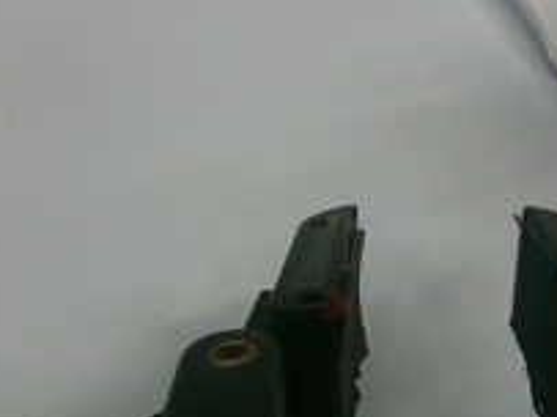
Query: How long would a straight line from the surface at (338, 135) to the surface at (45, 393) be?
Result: About 10.3cm.
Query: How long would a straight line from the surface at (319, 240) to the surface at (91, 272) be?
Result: About 8.9cm.
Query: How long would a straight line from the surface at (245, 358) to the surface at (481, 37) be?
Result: About 16.8cm.
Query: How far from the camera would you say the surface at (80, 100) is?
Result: About 19.8cm.
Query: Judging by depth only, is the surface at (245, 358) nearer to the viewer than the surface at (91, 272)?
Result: Yes.
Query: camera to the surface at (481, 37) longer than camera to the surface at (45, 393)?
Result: Yes.
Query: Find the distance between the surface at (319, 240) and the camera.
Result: About 9.3cm.
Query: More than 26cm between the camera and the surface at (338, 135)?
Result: No.
